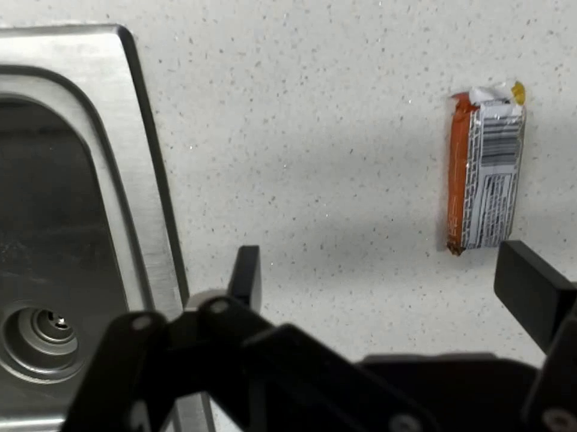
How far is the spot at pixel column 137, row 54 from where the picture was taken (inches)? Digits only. 11.2
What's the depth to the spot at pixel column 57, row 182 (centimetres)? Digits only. 44.6
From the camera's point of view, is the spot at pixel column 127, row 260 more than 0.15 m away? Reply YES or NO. YES
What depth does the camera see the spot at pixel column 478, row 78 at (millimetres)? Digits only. 290
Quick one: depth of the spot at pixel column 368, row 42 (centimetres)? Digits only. 28.3
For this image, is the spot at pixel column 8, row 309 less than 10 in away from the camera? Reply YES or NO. NO
